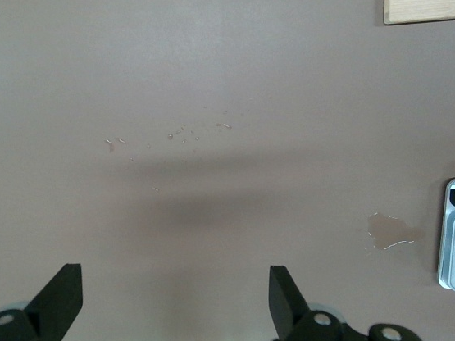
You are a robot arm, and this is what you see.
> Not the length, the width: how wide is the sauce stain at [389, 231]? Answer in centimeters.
5.4 centimeters.
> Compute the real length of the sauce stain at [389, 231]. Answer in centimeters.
8.7 centimeters.
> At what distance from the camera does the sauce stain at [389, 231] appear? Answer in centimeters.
55.8 centimeters.
